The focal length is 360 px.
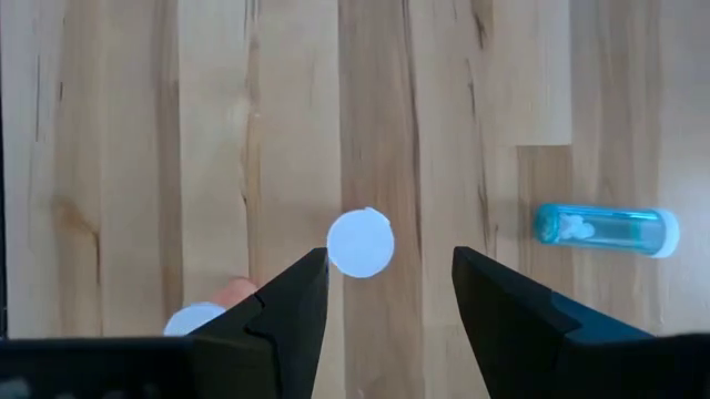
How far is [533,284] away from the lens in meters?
0.079

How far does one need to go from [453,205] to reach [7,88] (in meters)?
0.254

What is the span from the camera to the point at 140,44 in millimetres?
198

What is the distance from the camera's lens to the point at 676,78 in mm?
206

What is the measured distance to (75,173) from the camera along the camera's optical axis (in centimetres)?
19.7

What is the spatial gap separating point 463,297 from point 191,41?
0.196m

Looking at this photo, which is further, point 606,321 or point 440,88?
point 440,88

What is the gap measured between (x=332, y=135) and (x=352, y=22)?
65 millimetres

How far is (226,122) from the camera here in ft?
0.653

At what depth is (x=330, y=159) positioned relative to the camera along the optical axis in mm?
201

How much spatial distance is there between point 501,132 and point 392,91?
66 mm

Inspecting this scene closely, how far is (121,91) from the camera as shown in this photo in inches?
7.77

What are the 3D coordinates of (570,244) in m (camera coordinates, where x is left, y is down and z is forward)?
(-0.115, 0.025, 0.196)

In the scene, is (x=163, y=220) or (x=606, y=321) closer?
(x=606, y=321)

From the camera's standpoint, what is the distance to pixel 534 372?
6.6cm

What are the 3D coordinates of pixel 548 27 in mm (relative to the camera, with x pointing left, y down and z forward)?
(-107, -99, 204)

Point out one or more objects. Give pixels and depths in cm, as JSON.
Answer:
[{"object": "upright bottle", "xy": [361, 243], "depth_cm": 13.5}, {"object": "blue bottle", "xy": [605, 228], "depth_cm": 19.4}]
